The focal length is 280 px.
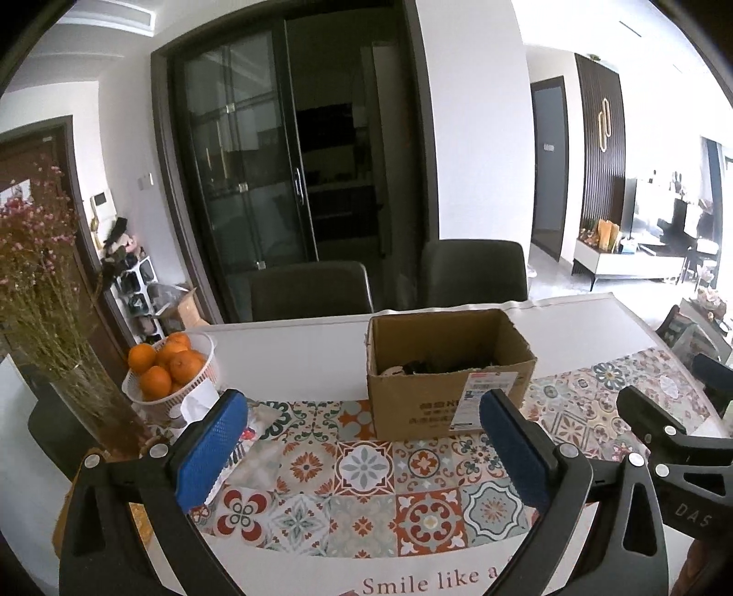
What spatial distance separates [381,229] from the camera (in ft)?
5.584

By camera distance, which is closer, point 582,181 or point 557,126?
point 582,181

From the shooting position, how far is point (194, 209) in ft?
4.843

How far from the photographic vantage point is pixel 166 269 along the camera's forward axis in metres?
1.587

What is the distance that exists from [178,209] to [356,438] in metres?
1.700

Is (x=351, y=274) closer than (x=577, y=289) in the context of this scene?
Yes

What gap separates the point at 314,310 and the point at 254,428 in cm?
43.8

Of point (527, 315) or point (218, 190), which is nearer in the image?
point (527, 315)

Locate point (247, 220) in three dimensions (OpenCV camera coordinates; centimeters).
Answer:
(-71.0, -55.7, 155.6)

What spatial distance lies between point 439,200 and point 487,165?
349 mm

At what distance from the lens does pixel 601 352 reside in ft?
1.653

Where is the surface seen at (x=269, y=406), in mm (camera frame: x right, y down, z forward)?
(-175, 176, 483)

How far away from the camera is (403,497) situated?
34.2 centimetres

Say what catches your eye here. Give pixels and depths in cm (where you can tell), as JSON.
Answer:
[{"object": "snack packet", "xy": [238, 451]}, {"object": "table", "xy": [293, 349], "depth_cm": 67.1}, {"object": "patterned tablecloth", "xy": [366, 481], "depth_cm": 37.3}, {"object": "open cardboard box", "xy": [451, 389], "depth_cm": 35.4}]

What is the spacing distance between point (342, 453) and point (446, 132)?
144.9cm

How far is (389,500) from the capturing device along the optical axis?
0.341 m

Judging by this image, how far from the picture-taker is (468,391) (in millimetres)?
356

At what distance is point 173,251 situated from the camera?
1.526 m
